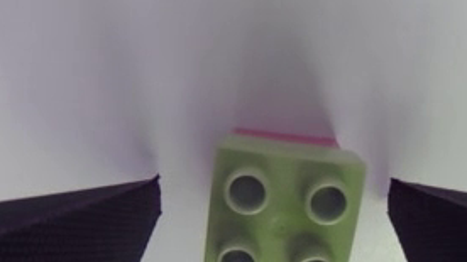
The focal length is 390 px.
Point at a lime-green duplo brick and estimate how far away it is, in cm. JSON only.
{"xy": [288, 185], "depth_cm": 7.8}
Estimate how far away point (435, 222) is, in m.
0.08
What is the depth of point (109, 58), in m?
0.11
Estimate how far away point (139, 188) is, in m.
0.09
